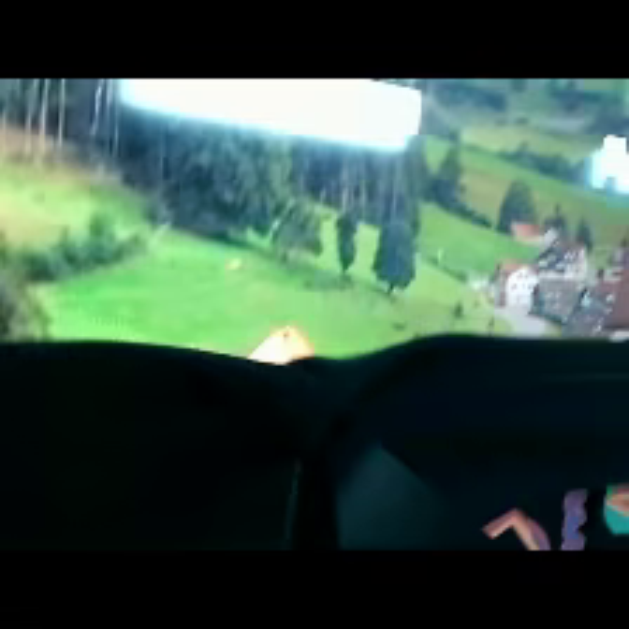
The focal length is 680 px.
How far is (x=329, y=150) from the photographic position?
0.314m

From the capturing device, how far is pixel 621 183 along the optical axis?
15.02 inches

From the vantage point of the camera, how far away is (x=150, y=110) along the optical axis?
0.924 feet

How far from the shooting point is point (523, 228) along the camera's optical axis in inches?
14.15

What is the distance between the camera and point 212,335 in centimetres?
30.1

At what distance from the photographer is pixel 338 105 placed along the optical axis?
0.313 meters

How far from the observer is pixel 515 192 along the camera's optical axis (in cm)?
35.5

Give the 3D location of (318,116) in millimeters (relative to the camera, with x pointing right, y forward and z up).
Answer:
(12, 310, 96)

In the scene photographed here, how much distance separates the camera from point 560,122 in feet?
1.187

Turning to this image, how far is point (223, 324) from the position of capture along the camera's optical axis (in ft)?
0.994
